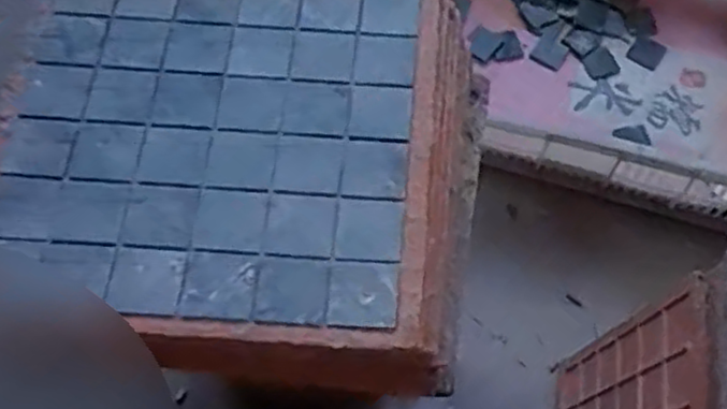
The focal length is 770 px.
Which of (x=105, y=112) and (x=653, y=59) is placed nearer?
(x=105, y=112)

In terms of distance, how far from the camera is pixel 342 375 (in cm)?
60.1

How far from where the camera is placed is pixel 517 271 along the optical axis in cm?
106.0

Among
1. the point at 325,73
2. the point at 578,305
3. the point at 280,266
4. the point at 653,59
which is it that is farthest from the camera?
the point at 653,59

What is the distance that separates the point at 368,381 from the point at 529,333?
466 mm

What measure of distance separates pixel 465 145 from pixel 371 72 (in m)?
0.129

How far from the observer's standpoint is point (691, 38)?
1.211 meters

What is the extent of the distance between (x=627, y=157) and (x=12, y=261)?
0.757m

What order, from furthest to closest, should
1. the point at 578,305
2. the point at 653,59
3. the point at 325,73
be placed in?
the point at 653,59
the point at 578,305
the point at 325,73

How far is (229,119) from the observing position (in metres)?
0.623

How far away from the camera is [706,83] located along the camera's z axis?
3.836ft

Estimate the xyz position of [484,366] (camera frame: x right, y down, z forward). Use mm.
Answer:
(159, 213, 996)

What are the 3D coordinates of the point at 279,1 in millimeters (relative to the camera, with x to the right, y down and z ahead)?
(-70, -171, 665)

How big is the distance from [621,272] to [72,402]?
741 mm

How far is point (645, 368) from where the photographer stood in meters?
0.744

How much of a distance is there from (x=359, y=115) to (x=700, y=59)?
79.2 cm

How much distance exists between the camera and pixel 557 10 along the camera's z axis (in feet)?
3.975

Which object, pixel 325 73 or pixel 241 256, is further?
pixel 325 73

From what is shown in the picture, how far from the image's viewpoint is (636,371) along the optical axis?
76.7 centimetres

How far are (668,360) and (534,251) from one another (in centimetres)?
38.5

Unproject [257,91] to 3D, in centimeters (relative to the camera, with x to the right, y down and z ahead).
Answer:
(-8.5, -9.1, 63.4)

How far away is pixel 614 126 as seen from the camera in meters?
1.142

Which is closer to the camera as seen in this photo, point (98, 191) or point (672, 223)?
point (98, 191)
